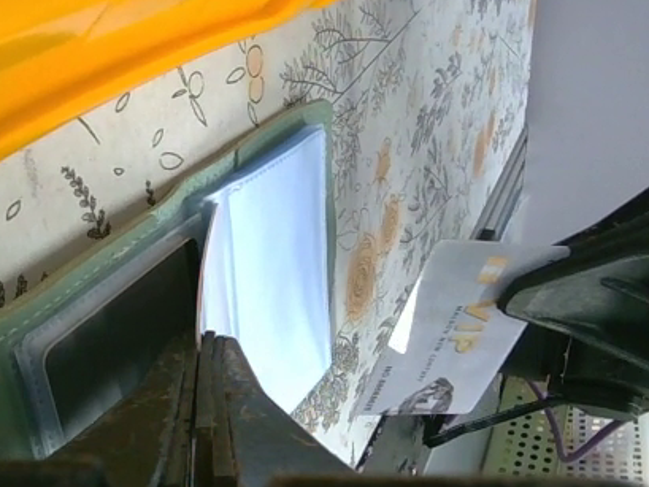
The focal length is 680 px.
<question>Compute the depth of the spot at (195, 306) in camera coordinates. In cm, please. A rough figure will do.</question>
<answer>Approximately 17 cm</answer>
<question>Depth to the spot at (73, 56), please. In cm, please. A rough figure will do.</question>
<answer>Approximately 8 cm</answer>
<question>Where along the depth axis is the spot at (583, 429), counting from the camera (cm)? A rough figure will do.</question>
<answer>Approximately 91 cm</answer>
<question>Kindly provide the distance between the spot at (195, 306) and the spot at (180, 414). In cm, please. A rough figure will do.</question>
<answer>Approximately 8 cm</answer>
